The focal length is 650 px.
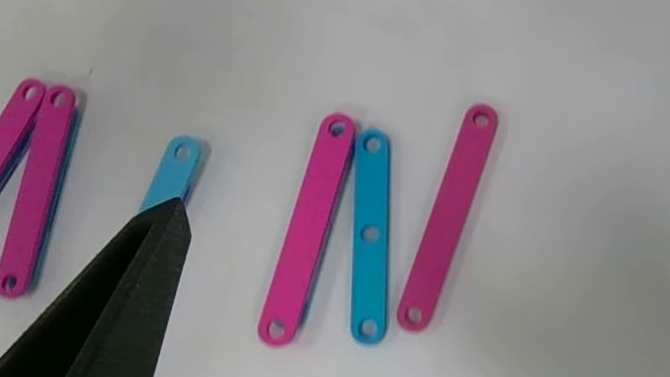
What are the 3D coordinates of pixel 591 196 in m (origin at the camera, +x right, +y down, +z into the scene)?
(0.133, 0.004, 0.327)

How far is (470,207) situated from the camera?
1.096ft

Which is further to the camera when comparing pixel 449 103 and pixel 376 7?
pixel 376 7

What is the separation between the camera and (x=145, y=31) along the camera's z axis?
42.1 cm

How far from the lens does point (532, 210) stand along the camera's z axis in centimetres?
33.1

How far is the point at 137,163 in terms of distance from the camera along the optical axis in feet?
1.283

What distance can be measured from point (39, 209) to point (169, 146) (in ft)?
0.274

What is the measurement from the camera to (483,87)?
1.182ft

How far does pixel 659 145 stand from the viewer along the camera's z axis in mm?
328

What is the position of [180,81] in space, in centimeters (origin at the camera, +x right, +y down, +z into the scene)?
(-9.2, -6.3, 40.4)

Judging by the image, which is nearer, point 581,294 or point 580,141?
point 581,294

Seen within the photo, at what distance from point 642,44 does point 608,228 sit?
0.107 m

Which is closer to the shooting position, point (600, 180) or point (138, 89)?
point (600, 180)

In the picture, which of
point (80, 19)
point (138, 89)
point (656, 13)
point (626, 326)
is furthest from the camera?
point (80, 19)

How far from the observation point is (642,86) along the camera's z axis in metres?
0.341

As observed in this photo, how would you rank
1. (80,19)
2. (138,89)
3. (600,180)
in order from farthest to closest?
(80,19)
(138,89)
(600,180)

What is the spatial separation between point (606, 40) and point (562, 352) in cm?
17.4

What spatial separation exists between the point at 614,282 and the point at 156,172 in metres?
0.252

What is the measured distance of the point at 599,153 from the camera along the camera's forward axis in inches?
13.13

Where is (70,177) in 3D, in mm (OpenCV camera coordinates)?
(-156, -5, 398)

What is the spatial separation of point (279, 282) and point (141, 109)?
0.474 ft

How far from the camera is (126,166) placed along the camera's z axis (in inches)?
15.44

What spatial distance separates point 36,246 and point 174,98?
0.377 ft
